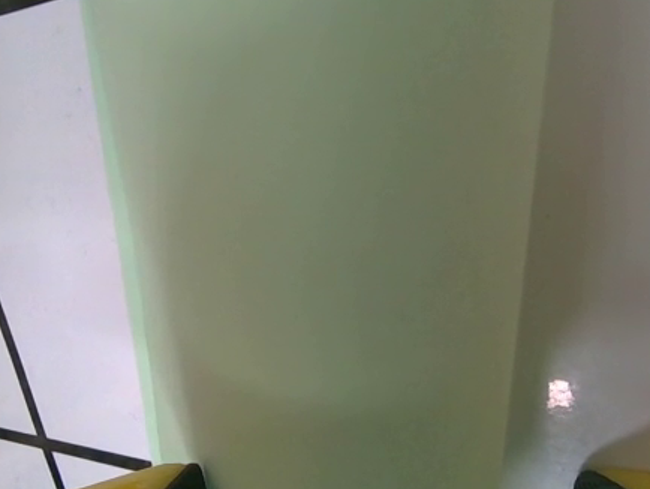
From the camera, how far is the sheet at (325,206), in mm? About 80 mm.
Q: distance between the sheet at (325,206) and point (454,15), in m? roughly 0.029 m
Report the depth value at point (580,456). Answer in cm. Depth: 8.3 cm.
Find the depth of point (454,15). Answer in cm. Point (454,15) sits about 7.1 cm away.
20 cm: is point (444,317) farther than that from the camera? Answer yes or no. No
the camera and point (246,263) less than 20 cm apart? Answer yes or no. Yes
